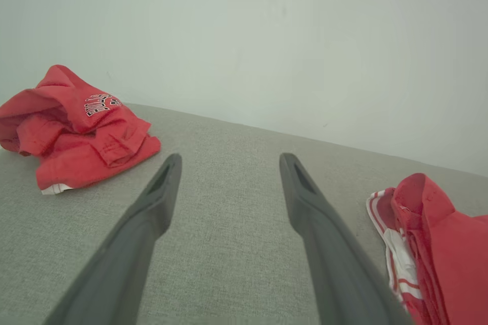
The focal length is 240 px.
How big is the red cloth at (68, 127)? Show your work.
True span ≈ 12.6 cm
Endpoints: (33, 88), (112, 175)
Apparent span = √((112 − 33)² + (175 − 88)²) = 118 px
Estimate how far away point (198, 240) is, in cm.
24.6
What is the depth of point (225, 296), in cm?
20.8
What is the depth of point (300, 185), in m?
0.090
